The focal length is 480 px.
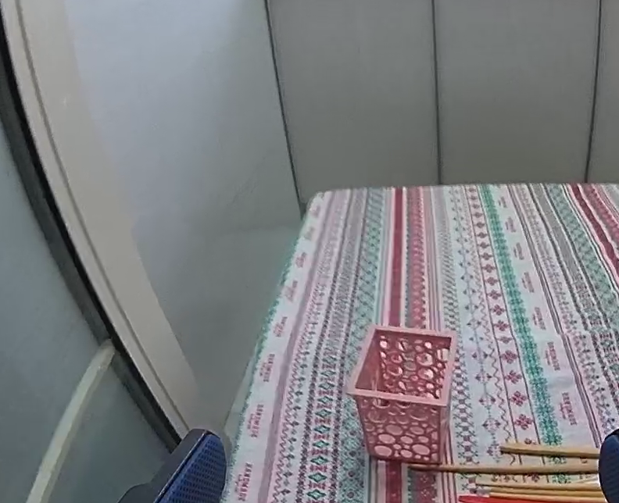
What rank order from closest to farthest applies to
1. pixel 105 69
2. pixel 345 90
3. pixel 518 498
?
pixel 518 498, pixel 105 69, pixel 345 90

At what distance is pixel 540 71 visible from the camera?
3.363ft

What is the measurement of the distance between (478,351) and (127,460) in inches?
15.49

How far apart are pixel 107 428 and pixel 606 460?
0.427 meters

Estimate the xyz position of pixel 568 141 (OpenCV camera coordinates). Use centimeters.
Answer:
(65.8, -30.5, 110.1)

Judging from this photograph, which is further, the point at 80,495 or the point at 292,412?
the point at 292,412

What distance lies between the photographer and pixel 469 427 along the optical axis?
415 millimetres

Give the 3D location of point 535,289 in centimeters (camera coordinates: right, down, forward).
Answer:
(28.7, 4.6, 56.4)

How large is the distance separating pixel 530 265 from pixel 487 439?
0.295 metres

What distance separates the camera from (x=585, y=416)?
39.0cm

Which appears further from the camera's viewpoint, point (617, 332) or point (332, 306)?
point (332, 306)

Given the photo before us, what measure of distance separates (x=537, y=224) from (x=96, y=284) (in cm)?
61.7

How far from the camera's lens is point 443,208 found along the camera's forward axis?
76.6 cm

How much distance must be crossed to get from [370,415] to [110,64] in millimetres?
544

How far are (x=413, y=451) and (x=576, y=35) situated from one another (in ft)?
3.460

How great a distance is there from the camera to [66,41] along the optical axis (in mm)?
343

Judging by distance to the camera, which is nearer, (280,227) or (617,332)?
(617,332)

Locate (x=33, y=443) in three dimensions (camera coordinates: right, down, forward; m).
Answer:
(-0.228, 0.139, 0.314)

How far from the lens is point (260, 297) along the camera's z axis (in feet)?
3.642

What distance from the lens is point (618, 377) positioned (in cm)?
41.4

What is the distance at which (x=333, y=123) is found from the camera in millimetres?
1241

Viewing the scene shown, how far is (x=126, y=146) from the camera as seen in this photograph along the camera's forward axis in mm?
628

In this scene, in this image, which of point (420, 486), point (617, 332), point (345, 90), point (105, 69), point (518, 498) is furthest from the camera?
point (345, 90)
